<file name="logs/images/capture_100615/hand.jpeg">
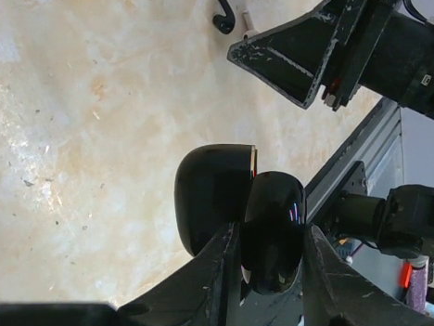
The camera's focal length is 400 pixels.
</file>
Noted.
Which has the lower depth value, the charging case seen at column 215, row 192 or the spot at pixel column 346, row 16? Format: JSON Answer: {"estimate": "charging case seen at column 215, row 192"}
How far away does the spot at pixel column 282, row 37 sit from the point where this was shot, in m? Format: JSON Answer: {"estimate_m": 0.291}
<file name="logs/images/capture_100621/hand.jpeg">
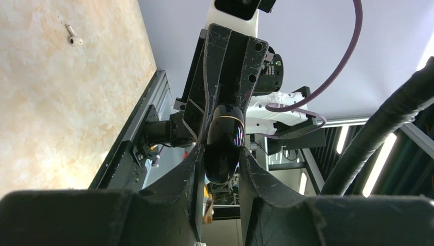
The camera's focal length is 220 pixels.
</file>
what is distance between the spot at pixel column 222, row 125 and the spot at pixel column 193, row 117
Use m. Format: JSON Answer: {"estimate_m": 0.085}
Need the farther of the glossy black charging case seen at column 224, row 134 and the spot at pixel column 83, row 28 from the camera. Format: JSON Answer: {"estimate": "spot at pixel column 83, row 28"}
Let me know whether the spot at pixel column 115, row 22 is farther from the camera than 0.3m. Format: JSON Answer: {"estimate": true}
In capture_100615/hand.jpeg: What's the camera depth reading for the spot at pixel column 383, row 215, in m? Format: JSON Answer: {"estimate_m": 0.486}
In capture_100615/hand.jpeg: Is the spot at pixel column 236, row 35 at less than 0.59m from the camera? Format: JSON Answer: {"estimate": true}
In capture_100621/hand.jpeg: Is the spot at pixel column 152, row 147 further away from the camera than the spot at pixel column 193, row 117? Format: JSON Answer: {"estimate": true}
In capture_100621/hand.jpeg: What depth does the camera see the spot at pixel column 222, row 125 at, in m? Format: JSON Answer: {"estimate_m": 0.137}
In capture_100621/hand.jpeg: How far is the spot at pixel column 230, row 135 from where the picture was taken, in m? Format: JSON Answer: {"estimate_m": 0.133}
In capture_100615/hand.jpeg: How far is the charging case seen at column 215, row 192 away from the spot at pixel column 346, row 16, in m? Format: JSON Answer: {"estimate_m": 0.174}
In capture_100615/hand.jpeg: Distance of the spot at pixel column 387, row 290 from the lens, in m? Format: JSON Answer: {"estimate_m": 0.794}
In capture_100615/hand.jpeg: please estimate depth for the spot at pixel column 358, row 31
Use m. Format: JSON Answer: {"estimate_m": 0.260}
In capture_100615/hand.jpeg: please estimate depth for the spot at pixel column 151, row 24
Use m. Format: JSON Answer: {"estimate_m": 0.293}
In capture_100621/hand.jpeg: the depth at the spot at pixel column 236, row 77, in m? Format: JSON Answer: {"estimate_m": 0.207}
